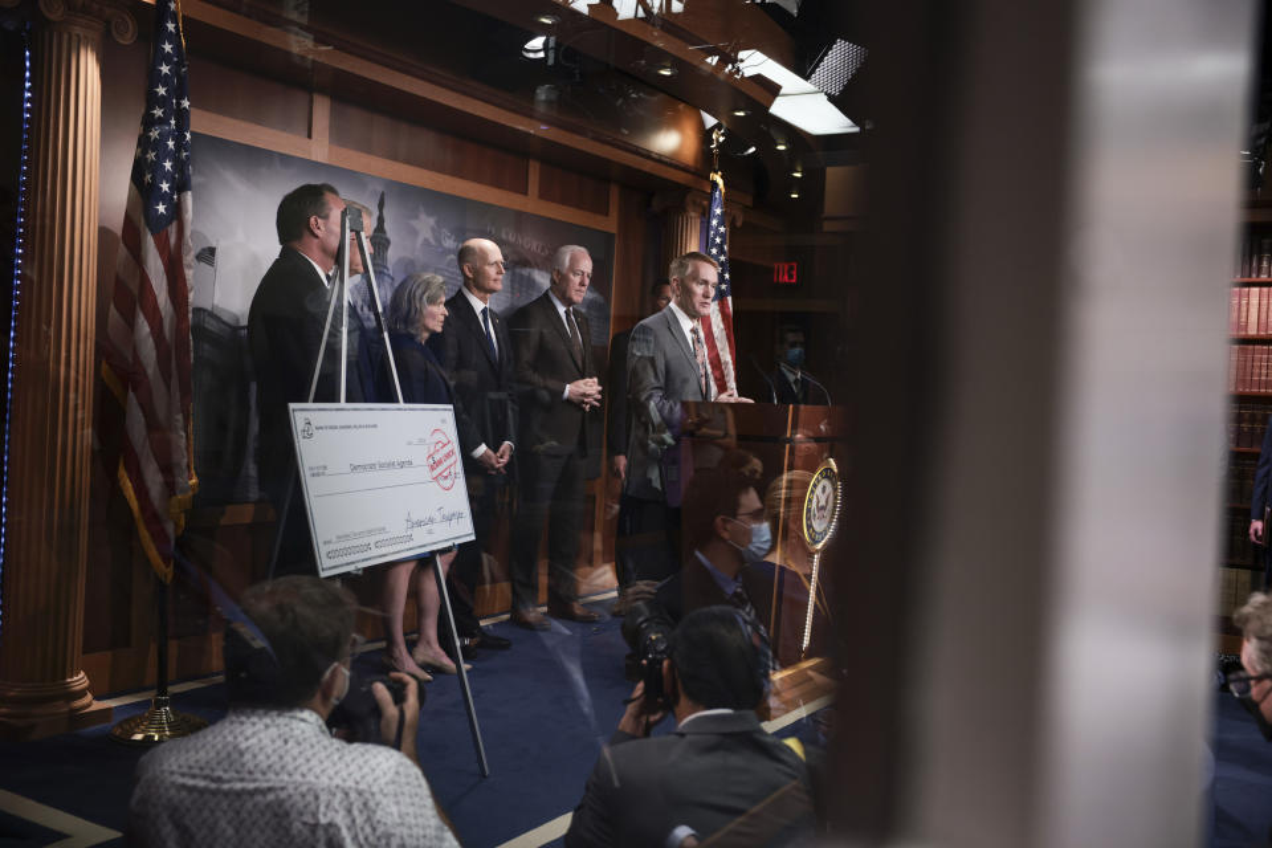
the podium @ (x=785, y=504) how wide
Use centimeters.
62.3cm.
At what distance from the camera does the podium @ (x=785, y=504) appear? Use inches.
198.6in.
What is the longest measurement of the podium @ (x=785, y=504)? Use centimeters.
116.8cm.
